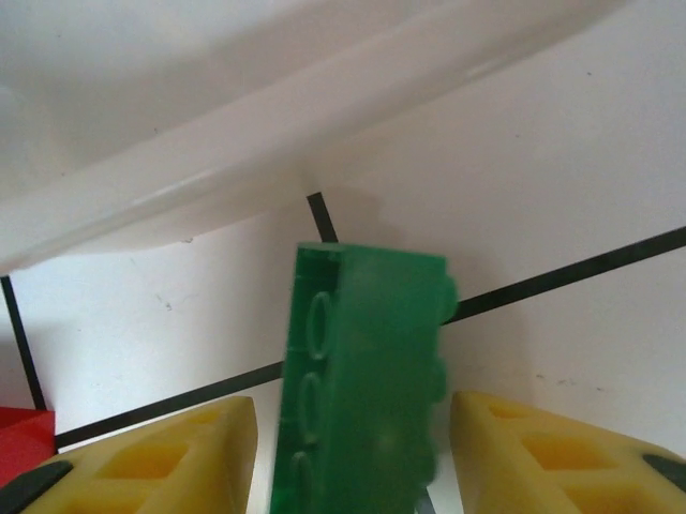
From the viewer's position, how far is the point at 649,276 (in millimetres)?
89

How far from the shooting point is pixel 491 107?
3.81 inches

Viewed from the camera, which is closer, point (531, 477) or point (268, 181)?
point (531, 477)

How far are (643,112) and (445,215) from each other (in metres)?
0.047

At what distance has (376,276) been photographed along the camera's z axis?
7.3 cm

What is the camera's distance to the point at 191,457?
0.213ft

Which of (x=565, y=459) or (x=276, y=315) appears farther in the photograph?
(x=276, y=315)

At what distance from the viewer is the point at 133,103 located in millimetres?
112

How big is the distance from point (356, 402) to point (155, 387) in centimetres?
7.1

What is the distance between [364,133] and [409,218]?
0.023 metres

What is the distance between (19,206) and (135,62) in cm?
5.3

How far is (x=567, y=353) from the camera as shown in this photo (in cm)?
9.3

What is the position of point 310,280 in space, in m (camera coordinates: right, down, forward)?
(-0.007, 0.004, 0.087)

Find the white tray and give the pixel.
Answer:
(268, 150)

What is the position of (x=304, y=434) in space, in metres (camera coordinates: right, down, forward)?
(-0.007, 0.032, 0.077)

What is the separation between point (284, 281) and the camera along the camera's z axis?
0.353 ft

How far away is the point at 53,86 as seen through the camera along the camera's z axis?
11.5 cm

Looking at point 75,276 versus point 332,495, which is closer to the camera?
point 332,495
